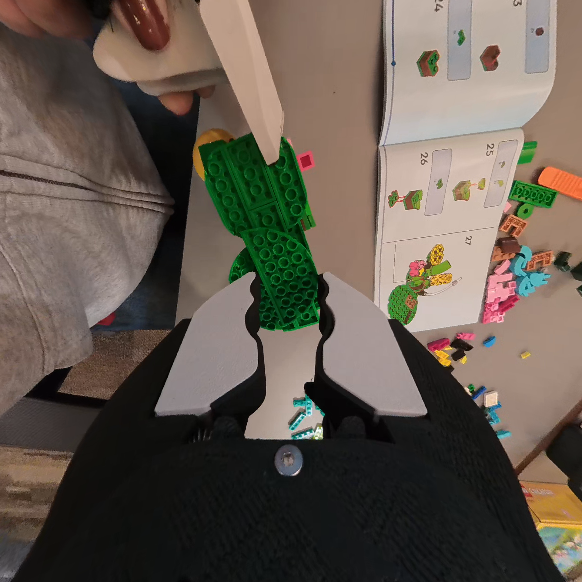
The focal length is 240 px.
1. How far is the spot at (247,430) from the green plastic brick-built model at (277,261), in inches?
Approx. 11.3 inches
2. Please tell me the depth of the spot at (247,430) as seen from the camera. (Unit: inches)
Approx. 13.0 inches
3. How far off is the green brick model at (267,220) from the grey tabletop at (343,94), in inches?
Approx. 5.6 inches
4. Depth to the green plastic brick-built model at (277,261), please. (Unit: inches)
Approx. 5.4 inches
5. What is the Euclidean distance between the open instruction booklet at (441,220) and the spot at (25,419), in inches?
Approx. 21.2 inches
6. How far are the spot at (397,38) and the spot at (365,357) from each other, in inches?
Approx. 9.1 inches
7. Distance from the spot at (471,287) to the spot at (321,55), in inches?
Approx. 10.3 inches
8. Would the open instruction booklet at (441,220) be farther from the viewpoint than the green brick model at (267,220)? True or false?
True
